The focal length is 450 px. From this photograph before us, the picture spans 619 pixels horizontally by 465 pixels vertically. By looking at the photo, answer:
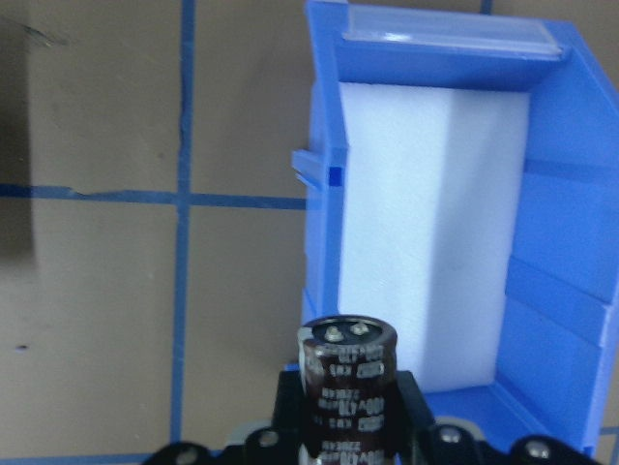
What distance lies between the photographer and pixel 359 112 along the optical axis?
0.352m

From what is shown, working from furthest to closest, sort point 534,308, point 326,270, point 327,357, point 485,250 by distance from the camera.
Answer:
point 485,250 > point 534,308 > point 326,270 > point 327,357

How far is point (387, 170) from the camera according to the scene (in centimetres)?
36.6

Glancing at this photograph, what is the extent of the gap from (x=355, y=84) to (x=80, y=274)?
262mm

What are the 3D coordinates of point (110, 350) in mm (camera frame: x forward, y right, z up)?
(370, -169, -100)

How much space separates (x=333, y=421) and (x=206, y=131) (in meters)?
0.269

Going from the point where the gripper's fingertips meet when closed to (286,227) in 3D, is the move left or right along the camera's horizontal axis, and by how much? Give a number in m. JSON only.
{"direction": "left", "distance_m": 0.034}

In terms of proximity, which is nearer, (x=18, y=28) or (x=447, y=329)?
(x=18, y=28)

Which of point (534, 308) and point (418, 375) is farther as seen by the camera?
point (418, 375)

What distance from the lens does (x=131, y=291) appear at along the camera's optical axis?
362mm

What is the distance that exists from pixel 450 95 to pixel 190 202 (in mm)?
226

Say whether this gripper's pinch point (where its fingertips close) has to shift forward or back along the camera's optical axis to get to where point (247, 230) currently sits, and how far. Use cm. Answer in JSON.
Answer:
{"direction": "forward", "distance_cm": 20.7}

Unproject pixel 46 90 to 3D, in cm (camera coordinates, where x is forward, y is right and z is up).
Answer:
(31.9, -19.2, 10.0)

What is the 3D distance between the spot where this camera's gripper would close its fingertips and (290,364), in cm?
25.0

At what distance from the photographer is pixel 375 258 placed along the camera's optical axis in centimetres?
38.0

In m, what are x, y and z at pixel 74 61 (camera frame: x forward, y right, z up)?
(0.318, -0.171, 0.120)

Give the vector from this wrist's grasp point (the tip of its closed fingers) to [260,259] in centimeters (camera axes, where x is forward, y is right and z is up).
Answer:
(21.4, -5.6, 3.5)

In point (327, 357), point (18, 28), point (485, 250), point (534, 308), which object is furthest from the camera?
point (485, 250)

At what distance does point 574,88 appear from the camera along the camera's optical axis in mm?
323

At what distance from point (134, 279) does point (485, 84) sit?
12.60 inches

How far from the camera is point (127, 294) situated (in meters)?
0.361

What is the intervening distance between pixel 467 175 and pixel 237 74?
20.5cm

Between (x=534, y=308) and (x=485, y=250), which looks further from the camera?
(x=485, y=250)

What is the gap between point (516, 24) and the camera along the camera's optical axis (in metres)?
0.321

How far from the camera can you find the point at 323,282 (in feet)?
0.837

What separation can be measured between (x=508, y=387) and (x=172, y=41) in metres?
0.402

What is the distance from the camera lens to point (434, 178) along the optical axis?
14.74 inches
